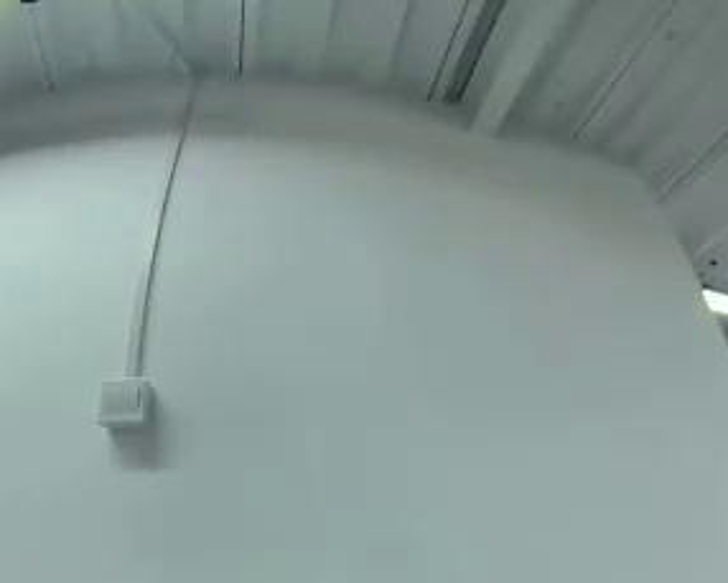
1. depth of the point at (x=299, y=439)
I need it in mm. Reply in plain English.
I'd estimate 695 millimeters.
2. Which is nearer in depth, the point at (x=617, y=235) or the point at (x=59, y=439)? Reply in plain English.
That would be the point at (x=59, y=439).
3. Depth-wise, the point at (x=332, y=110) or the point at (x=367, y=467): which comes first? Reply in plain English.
The point at (x=367, y=467) is nearer.
